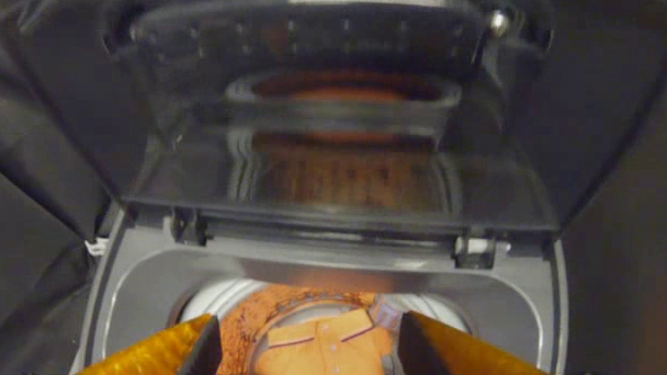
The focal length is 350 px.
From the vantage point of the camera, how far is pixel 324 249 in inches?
9.58

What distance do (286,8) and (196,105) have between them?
7.6 centimetres

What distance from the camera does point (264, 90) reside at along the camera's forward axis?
152 millimetres

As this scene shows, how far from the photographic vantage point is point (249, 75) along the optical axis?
0.145m

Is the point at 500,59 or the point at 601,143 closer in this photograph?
the point at 500,59

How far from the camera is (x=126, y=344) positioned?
0.239 metres

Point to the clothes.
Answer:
(327, 371)

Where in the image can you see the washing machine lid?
(349, 80)

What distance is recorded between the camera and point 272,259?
9.67 inches

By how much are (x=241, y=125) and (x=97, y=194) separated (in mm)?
993

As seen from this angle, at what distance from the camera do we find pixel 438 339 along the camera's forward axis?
0.120 m

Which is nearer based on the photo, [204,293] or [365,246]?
[365,246]

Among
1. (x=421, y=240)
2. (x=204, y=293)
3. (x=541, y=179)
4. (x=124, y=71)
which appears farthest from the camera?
(x=204, y=293)

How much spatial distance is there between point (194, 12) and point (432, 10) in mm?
93

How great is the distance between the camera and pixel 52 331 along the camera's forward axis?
79.6 centimetres

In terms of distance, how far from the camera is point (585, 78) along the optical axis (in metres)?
0.124

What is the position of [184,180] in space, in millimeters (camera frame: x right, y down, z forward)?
(-99, -5, 222)

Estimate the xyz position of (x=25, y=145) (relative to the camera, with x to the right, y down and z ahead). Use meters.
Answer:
(-0.764, -0.119, 0.620)

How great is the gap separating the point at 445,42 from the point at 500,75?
0.101 ft
